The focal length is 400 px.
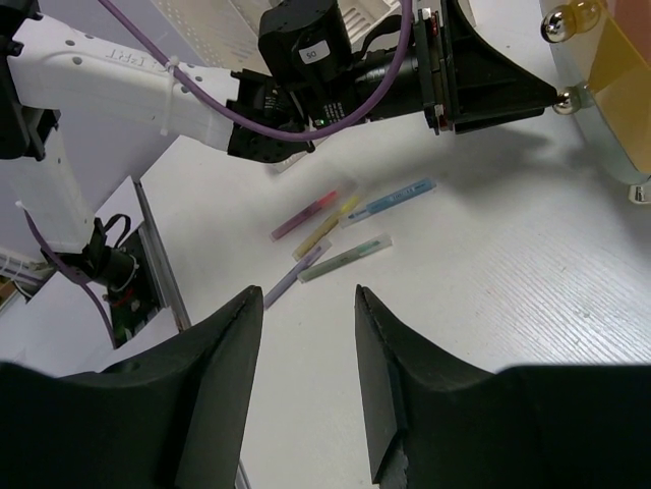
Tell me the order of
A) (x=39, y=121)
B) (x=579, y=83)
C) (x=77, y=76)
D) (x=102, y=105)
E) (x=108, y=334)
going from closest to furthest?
(x=579, y=83), (x=77, y=76), (x=102, y=105), (x=39, y=121), (x=108, y=334)

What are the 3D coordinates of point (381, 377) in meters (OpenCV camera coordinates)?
(0.012, 0.027, 0.086)

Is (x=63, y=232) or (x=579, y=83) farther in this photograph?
(x=63, y=232)

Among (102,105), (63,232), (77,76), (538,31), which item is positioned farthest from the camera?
(63,232)

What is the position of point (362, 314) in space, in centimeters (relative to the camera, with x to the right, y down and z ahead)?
(1.2, 2.0, 12.6)

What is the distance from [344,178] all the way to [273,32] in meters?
0.230

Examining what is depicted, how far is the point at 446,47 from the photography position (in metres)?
0.309

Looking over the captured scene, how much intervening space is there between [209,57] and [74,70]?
35.2cm

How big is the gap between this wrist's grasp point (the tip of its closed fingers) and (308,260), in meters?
0.331

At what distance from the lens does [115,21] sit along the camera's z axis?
0.713 metres

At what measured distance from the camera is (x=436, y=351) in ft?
0.288

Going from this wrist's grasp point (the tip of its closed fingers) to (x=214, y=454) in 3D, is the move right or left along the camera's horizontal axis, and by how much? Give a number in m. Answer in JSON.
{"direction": "left", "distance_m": 0.018}

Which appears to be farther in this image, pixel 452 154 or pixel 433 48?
pixel 452 154

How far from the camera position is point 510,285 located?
0.346 metres

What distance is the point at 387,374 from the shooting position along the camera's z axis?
0.257 feet

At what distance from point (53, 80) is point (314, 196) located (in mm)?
302

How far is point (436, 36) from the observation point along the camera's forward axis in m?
0.314

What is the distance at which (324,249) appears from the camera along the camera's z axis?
18.83 inches

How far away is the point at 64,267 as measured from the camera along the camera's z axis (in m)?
0.564

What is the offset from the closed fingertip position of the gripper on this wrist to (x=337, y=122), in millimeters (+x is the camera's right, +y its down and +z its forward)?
(16, -131, 207)

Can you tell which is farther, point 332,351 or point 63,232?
point 63,232

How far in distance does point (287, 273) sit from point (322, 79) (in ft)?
0.785

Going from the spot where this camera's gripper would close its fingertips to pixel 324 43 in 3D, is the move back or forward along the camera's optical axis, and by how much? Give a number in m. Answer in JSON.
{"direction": "forward", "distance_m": 0.159}

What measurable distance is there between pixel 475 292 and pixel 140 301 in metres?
0.508

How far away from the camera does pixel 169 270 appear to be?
25.30 inches

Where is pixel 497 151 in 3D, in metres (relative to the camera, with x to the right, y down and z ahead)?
(0.178, -0.103, 0.411)

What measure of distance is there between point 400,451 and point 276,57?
12.93 inches
